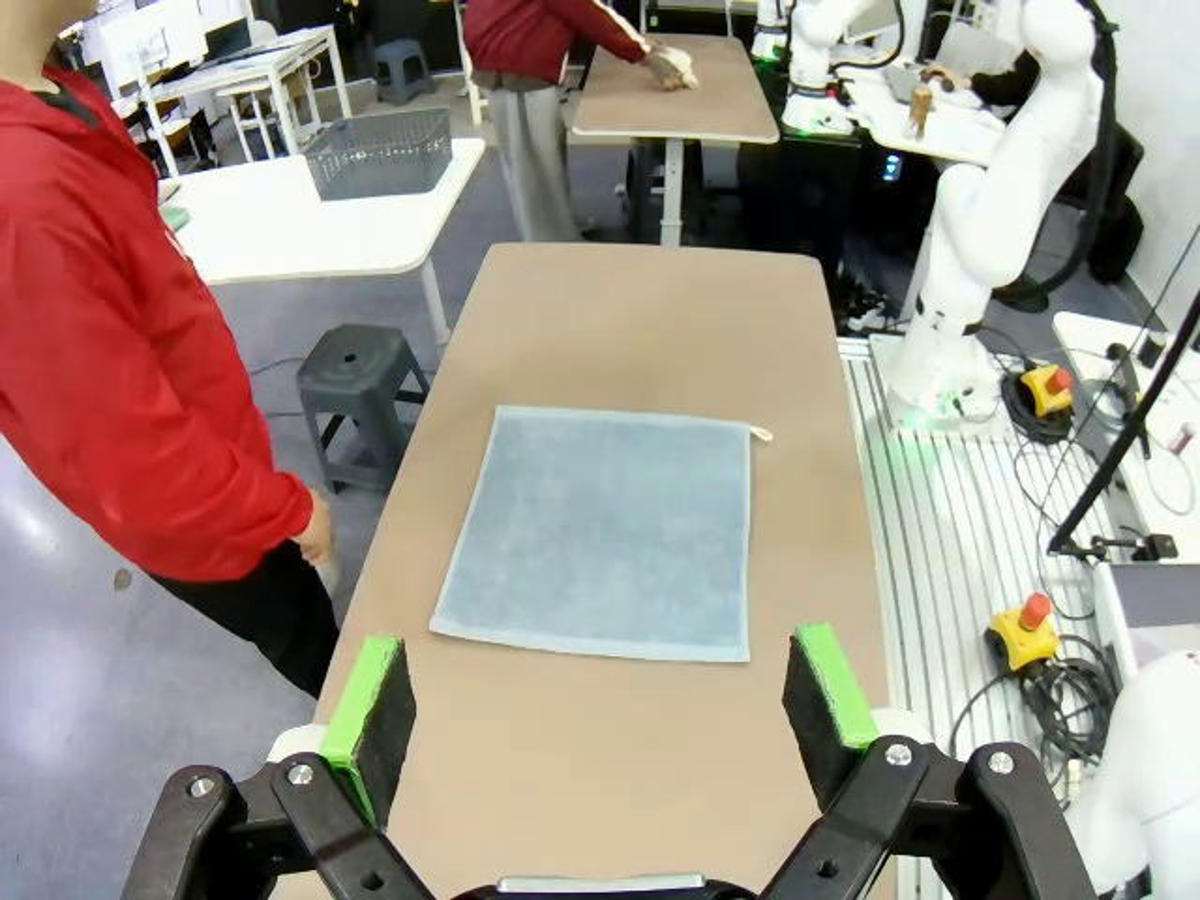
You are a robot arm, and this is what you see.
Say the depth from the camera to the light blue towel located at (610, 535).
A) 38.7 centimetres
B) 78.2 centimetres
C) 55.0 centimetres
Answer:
B)
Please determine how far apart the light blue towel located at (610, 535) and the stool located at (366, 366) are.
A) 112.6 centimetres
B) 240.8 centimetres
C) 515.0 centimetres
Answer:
A)
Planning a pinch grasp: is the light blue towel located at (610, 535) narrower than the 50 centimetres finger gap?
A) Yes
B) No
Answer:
A)
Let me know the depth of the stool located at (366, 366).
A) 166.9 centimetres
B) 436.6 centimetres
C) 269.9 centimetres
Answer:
A)
